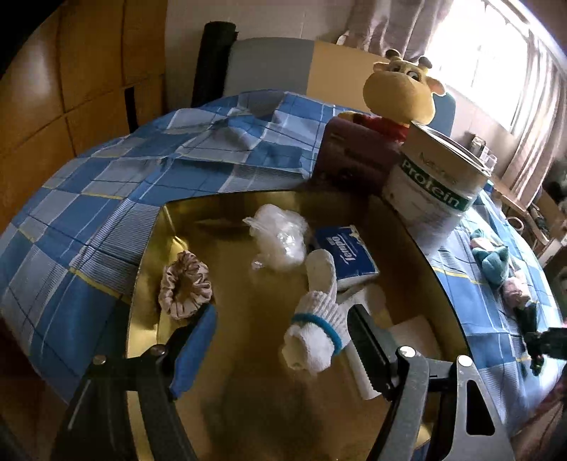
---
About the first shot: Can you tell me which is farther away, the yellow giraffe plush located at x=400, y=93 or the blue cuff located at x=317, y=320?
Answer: That would be the yellow giraffe plush.
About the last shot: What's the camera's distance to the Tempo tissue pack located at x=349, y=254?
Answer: I'd estimate 8.5 in.
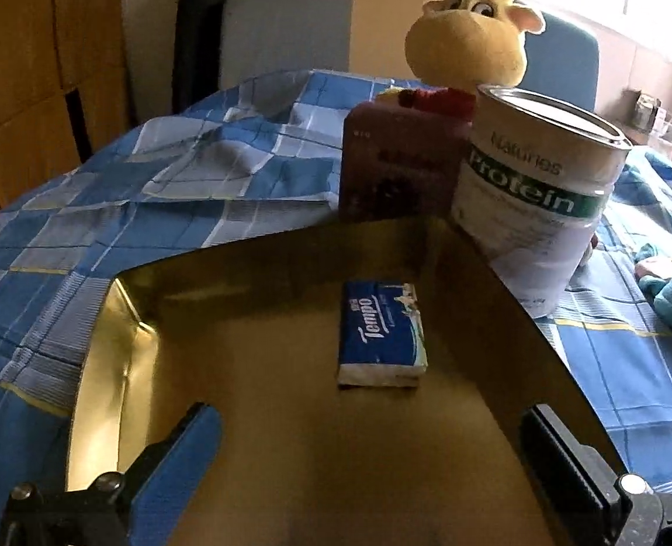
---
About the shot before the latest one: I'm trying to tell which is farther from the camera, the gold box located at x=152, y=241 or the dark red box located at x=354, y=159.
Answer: That would be the dark red box.
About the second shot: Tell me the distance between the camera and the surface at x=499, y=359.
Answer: Roughly 8.8 in.
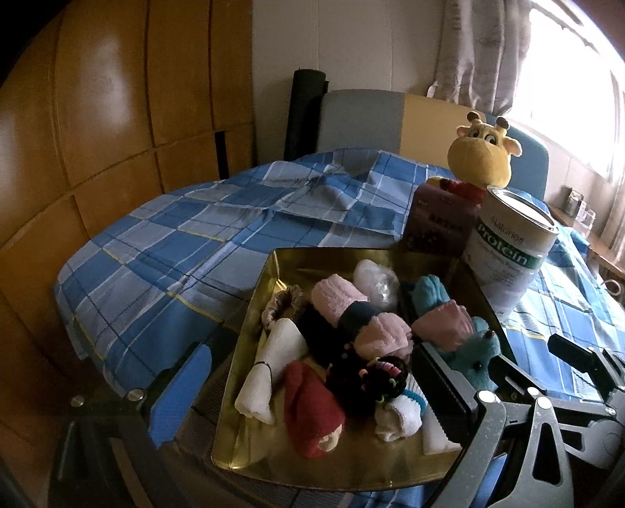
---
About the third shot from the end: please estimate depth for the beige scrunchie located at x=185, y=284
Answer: I'd estimate 8.1 in.
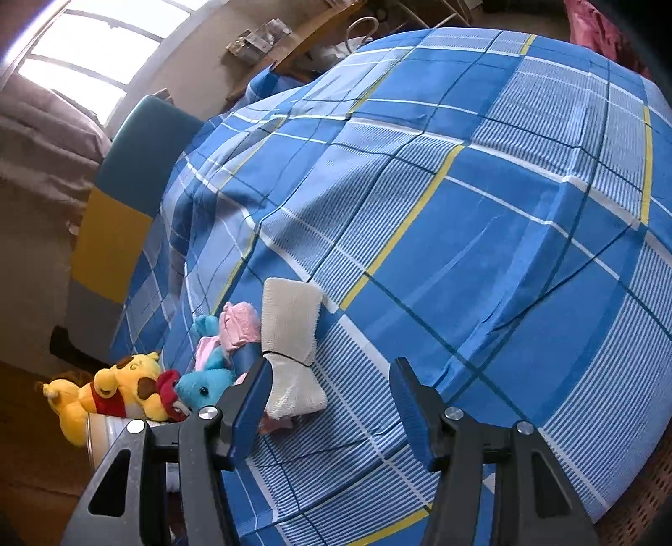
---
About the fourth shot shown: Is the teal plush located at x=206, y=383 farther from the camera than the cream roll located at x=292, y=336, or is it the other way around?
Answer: The teal plush, I'd say.
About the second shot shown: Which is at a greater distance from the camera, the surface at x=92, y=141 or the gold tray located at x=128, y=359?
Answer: The surface at x=92, y=141 lies farther out.
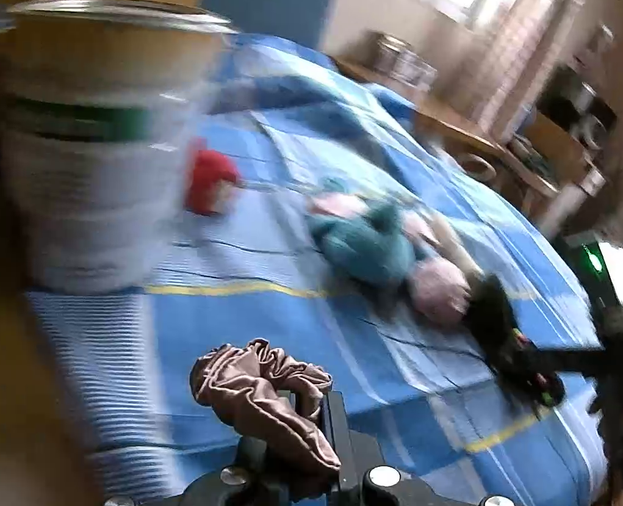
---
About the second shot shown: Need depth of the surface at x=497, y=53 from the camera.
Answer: It's 9.1 in away.
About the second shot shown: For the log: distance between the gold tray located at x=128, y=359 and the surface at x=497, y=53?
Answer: Roughly 15.0 in in a straight line.
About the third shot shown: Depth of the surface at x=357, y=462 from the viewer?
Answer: That's 6.2 in.
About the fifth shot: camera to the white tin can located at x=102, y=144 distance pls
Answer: Approximately 6.1 in.
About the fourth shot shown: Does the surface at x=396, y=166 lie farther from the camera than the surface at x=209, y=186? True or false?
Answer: false
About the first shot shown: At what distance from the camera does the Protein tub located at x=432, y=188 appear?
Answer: I'd estimate 7.6 in.
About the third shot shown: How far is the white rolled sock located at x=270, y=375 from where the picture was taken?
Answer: 7.8 in or so.
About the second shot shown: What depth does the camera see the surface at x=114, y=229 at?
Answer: About 15.4 in from the camera.
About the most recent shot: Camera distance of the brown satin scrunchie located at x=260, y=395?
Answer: The brown satin scrunchie located at x=260, y=395 sits about 3.4 in away.
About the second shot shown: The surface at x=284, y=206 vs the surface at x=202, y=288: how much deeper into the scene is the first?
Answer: Something like 4.4 in.
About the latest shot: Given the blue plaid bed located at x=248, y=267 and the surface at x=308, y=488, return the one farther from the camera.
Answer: That's the blue plaid bed located at x=248, y=267.
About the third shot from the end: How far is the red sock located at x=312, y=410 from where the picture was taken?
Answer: Around 6.6 in.
